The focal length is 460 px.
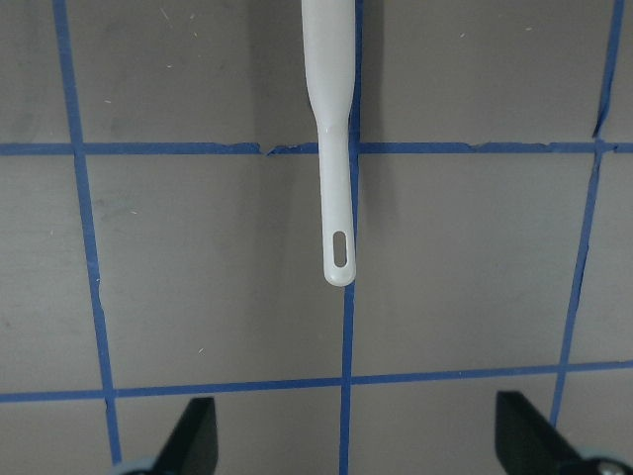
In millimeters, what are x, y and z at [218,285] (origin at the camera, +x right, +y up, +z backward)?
(-94, -44, -434)

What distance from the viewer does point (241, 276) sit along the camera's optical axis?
0.434m

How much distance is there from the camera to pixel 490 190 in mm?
435

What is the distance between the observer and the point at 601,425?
1.728 ft

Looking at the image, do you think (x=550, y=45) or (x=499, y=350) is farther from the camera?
(x=499, y=350)

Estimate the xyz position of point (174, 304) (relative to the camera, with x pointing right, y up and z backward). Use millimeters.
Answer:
(-136, -62, -435)

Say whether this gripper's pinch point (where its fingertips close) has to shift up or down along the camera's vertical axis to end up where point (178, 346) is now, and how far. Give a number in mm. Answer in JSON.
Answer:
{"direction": "down", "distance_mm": 47}

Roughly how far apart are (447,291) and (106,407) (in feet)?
1.183

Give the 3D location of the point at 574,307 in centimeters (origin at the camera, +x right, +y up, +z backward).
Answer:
(26.8, -7.1, -48.0)

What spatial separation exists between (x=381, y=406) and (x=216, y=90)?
35.5 cm

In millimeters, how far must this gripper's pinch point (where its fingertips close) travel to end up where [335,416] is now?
352

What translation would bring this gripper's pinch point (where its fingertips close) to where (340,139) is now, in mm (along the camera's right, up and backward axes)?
(5, 134, -190)

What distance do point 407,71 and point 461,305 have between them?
0.233 metres

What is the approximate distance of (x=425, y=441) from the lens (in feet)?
1.667

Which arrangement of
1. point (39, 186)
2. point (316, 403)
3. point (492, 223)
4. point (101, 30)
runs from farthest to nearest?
point (316, 403), point (492, 223), point (39, 186), point (101, 30)

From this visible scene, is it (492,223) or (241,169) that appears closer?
(241,169)

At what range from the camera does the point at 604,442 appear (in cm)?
53.5

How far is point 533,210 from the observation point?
0.445m

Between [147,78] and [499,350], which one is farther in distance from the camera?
[499,350]

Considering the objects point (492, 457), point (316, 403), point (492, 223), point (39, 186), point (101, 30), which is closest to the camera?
point (101, 30)

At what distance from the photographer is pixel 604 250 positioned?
46.5 centimetres

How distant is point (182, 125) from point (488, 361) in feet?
1.265

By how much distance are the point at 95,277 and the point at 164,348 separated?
94 mm

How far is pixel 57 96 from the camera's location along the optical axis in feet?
1.234

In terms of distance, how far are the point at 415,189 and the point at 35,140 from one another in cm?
33.3

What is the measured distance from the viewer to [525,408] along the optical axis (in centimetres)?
13.2

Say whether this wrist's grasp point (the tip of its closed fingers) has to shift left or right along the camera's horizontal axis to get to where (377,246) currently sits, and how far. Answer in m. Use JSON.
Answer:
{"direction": "right", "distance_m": 0.045}
